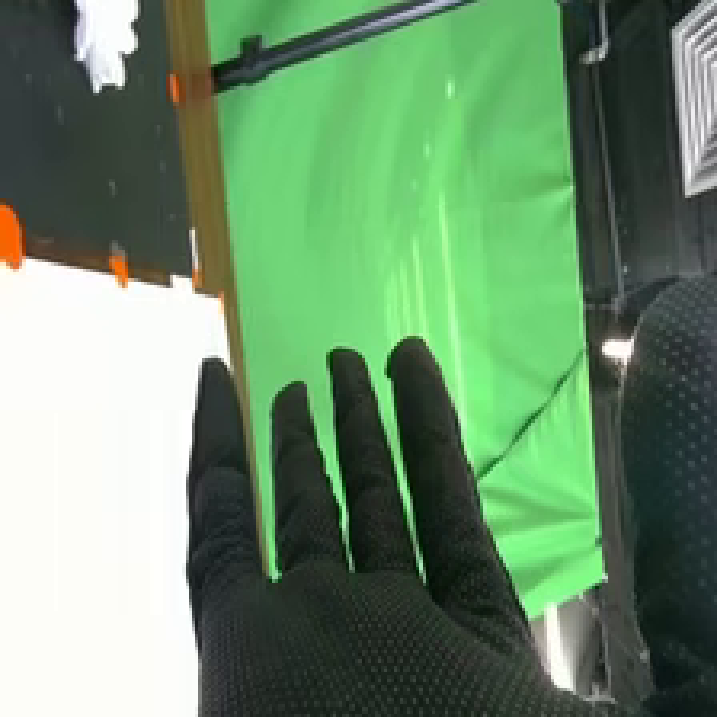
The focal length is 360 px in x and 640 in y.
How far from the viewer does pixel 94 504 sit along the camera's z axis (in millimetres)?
209

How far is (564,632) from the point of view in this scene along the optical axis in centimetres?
217.6

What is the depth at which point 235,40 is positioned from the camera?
4.380 ft

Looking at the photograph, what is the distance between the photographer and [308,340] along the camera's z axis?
52.10 inches

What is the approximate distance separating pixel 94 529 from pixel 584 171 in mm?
2668

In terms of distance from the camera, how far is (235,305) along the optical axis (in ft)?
1.561

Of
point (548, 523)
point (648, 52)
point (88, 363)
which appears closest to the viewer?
point (88, 363)

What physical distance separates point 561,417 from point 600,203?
1424mm

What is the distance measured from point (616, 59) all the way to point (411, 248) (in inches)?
70.98

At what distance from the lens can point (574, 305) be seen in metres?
1.280

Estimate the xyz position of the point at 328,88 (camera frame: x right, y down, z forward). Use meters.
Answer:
(-0.124, -0.552, 1.319)

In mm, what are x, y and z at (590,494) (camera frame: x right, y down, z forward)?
(788, 268, 1237)

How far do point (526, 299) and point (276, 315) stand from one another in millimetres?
897

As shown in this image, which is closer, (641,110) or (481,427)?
(481,427)

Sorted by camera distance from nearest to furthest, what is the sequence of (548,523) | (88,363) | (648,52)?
(88,363), (548,523), (648,52)

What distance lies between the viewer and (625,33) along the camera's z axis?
2.125m

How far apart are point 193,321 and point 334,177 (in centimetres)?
102.3

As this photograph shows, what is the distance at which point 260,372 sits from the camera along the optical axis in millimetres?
1332

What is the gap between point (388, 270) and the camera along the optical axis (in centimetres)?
130.8

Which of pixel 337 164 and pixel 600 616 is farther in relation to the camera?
pixel 600 616

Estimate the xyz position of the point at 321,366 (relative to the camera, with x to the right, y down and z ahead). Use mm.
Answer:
(-148, 21, 1331)

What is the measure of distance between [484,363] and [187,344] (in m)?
1.121

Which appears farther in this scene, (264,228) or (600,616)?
(600,616)
